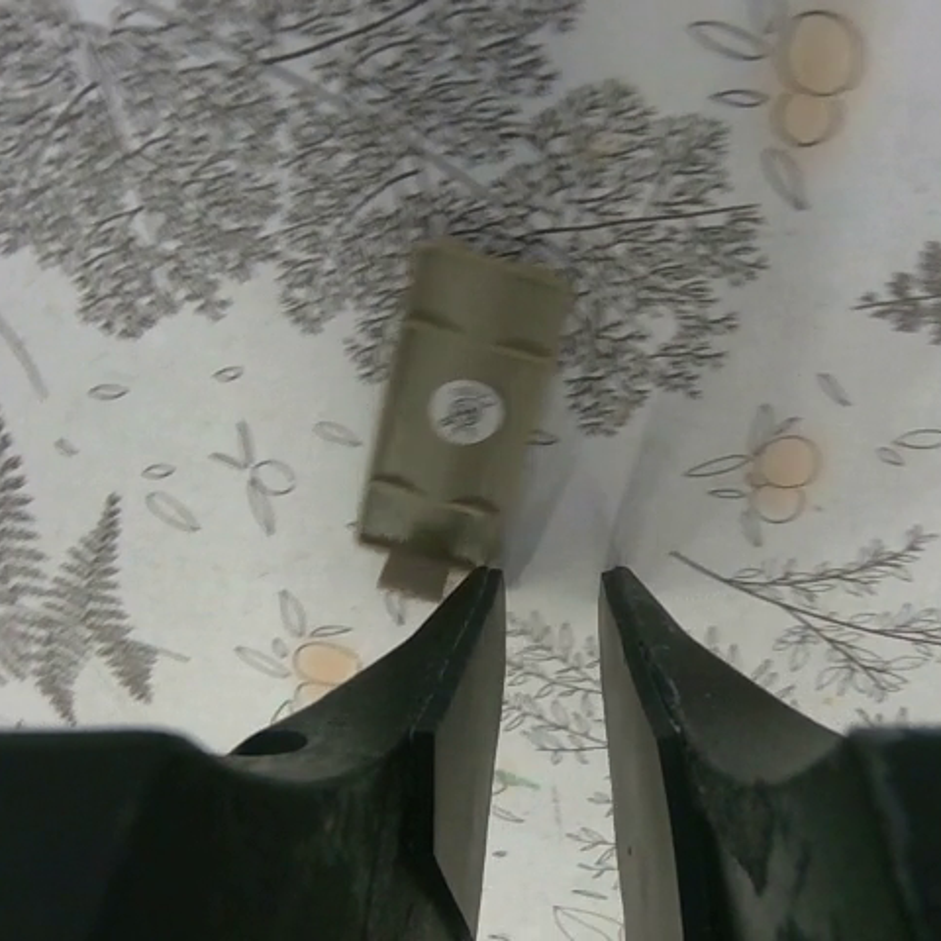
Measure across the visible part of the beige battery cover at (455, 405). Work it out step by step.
Real span: about 2.4 cm
Edges: (387, 391), (536, 422)
Apparent span = sqrt((536 - 387)^2 + (422 - 391)^2) = 152 px
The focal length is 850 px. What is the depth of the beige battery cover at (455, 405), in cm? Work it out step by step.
Depth = focal length * real span / apparent span = 850 * 2.4 / 152 = 13.4 cm
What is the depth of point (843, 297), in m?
0.124
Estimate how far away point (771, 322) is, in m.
0.127
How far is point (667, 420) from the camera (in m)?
0.136
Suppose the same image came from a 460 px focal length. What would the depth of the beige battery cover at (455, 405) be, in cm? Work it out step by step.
Depth = focal length * real span / apparent span = 460 * 2.4 / 152 = 7.3 cm
